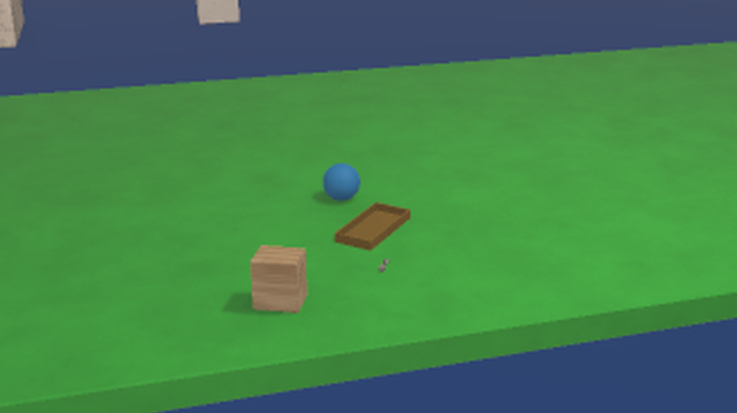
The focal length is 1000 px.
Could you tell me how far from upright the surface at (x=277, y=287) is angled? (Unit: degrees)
0°
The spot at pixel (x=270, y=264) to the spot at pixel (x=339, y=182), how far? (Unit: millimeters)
221 mm
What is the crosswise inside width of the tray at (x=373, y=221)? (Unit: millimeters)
37 mm
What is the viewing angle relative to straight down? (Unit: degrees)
65°
